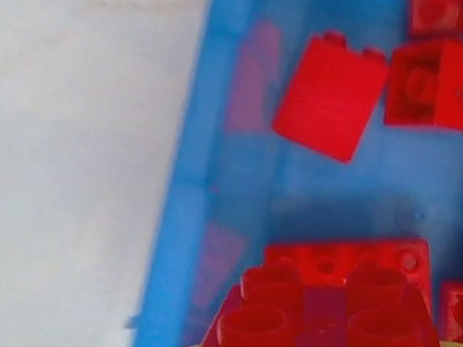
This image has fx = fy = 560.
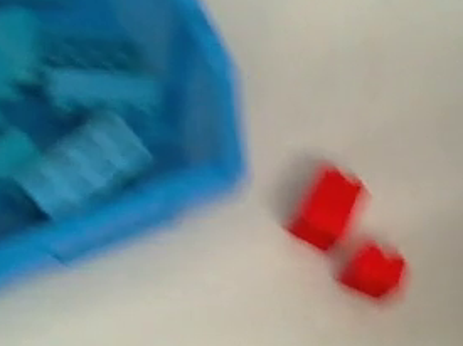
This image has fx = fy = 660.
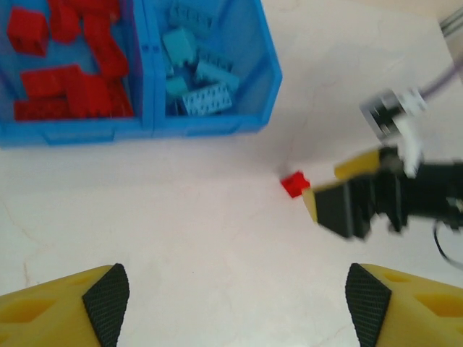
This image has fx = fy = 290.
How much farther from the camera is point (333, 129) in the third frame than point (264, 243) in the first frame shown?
27.2 cm

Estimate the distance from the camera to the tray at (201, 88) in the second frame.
34.1 cm

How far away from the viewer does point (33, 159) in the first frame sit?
25.7 cm

